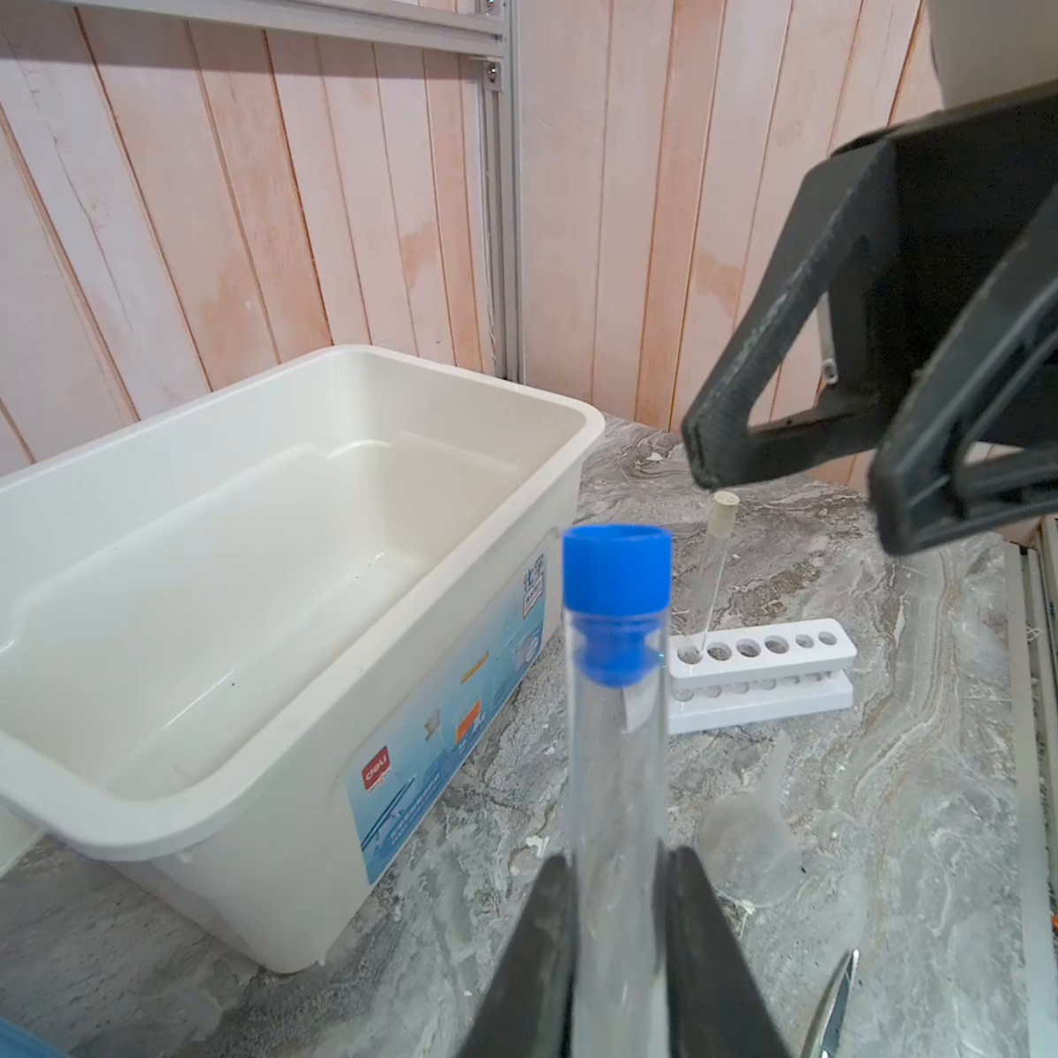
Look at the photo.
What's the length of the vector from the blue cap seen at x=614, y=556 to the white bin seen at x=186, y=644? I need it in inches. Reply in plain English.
I'd say 16.6 inches.
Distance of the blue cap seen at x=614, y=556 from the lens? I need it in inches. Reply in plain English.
About 3.1 inches.
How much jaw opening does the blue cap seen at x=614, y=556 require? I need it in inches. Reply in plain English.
Somewhere near 0.6 inches.
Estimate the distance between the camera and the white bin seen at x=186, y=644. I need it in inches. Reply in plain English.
15.3 inches from the camera.
